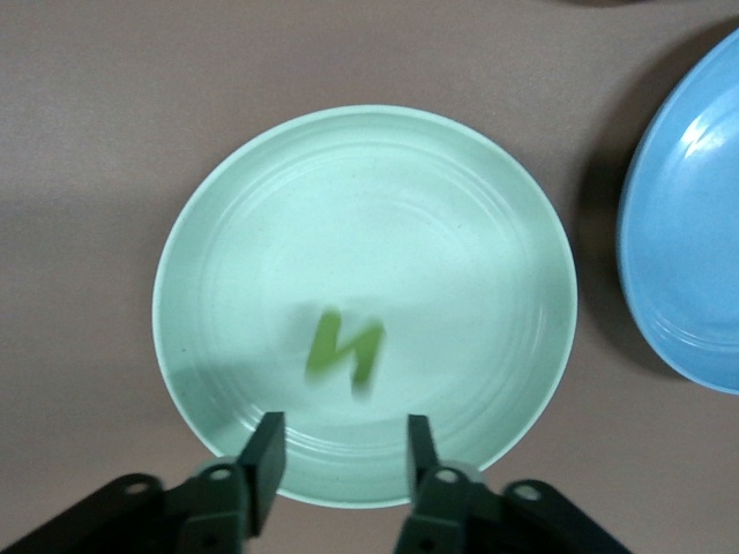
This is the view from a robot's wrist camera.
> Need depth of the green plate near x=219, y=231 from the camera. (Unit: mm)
207
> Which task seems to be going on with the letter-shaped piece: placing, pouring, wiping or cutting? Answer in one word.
Placing
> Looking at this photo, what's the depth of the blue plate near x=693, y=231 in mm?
236
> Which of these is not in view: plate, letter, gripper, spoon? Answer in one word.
Spoon
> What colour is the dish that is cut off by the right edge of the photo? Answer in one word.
Blue
